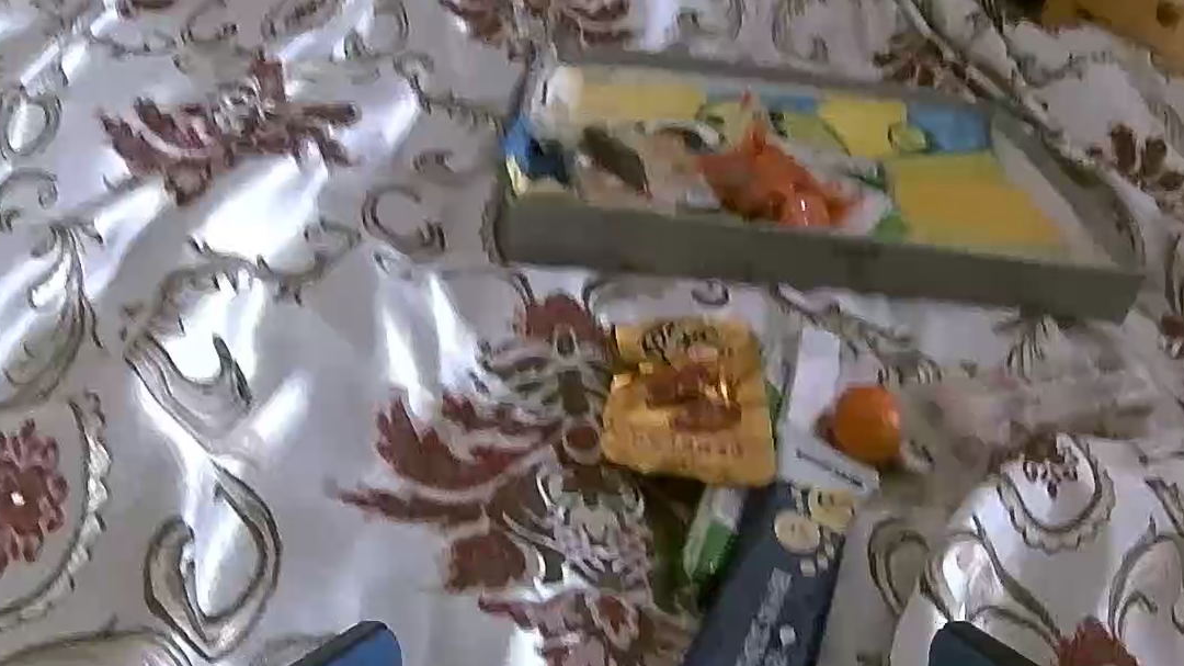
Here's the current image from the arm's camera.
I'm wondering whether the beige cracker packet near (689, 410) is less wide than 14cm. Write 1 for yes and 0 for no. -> 1
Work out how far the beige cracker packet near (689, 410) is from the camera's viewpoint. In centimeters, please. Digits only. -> 30.6
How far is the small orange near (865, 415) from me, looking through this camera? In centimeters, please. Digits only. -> 31.8
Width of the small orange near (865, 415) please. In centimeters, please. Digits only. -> 2.8
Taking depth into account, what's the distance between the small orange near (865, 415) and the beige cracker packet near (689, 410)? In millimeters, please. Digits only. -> 71
